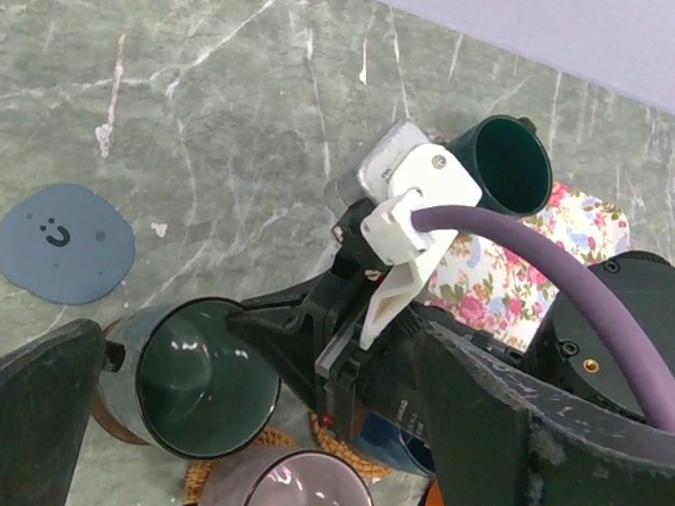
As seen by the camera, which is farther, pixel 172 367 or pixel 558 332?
pixel 172 367

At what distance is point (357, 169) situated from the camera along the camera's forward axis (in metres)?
0.198

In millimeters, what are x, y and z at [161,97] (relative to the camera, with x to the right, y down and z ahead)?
(-138, -122, 436)

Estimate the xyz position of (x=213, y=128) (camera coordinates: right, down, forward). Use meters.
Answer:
(-0.100, -0.100, 0.453)

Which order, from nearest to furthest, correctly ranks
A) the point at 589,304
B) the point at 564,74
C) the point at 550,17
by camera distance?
the point at 589,304 → the point at 550,17 → the point at 564,74

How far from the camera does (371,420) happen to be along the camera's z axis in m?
0.395

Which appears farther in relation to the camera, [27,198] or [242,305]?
[27,198]

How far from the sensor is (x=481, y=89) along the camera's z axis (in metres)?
0.628

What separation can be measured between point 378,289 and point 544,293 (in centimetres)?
42.2

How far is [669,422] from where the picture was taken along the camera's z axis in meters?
0.125

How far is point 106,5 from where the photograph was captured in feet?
1.409

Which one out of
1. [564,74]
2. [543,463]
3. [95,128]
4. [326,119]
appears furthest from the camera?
[564,74]

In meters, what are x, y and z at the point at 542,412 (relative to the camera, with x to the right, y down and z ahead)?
(0.030, 0.024, 0.088)

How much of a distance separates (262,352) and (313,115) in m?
0.257

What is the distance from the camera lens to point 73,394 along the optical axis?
0.407ft

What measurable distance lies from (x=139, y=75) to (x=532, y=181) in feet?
1.124

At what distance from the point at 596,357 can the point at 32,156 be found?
36.4 cm

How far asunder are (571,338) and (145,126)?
1.144ft

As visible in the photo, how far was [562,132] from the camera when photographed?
2.235 ft

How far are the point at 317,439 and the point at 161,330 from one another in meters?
0.173

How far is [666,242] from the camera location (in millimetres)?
735

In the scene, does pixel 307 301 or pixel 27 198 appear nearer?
pixel 307 301

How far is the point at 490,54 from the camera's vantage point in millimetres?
648
